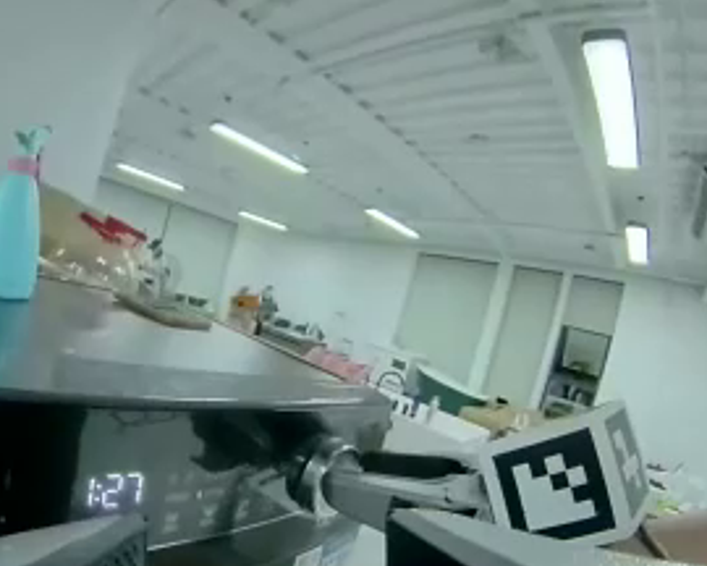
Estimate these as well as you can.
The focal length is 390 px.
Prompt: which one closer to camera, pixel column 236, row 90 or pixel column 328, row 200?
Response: pixel column 236, row 90

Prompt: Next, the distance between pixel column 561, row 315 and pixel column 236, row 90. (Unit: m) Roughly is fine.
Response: about 4.7 metres

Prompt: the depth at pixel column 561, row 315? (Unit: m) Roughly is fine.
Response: about 5.1 metres

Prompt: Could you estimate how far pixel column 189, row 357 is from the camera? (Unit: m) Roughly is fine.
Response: about 0.3 metres

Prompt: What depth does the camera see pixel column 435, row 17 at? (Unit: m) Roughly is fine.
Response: about 2.1 metres

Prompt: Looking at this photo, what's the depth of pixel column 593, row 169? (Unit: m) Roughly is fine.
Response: about 2.9 metres

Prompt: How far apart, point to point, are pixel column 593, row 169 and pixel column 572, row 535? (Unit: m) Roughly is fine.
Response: about 3.4 metres

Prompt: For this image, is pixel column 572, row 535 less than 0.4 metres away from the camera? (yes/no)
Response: yes

